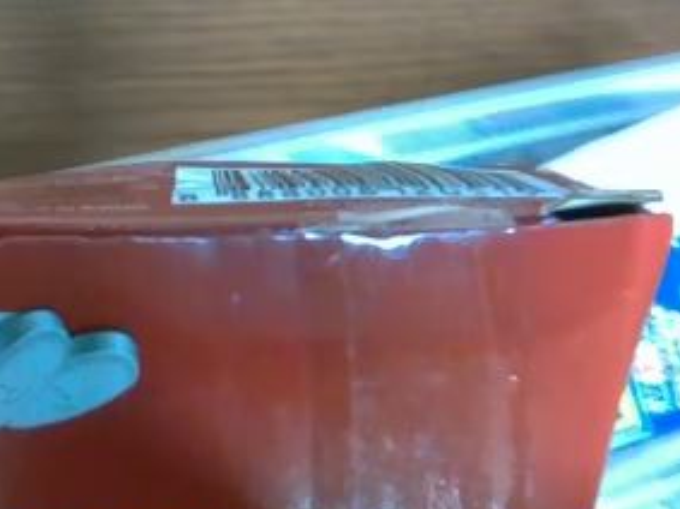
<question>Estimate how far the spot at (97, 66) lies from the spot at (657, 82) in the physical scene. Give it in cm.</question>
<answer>Straight line: 19.3 centimetres.</answer>
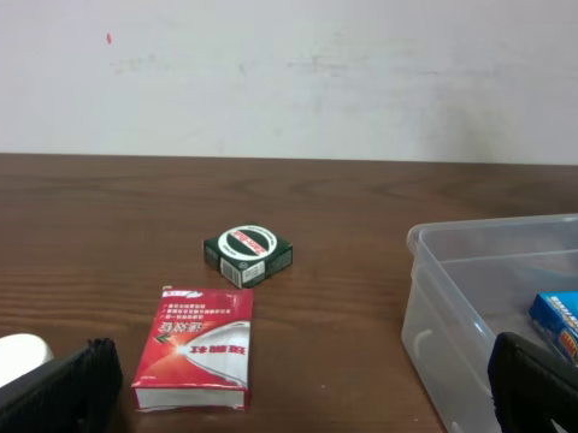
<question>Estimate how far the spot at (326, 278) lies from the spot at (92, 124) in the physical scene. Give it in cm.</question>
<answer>Straight line: 43.6 centimetres.</answer>
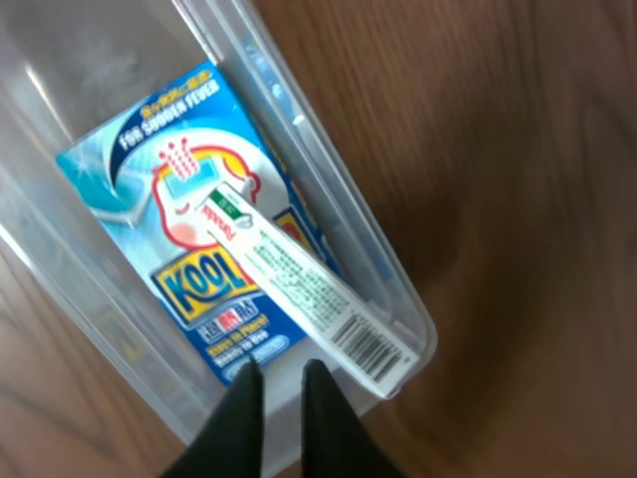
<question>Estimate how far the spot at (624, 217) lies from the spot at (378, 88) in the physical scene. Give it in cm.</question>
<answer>Straight line: 23.8 centimetres.</answer>
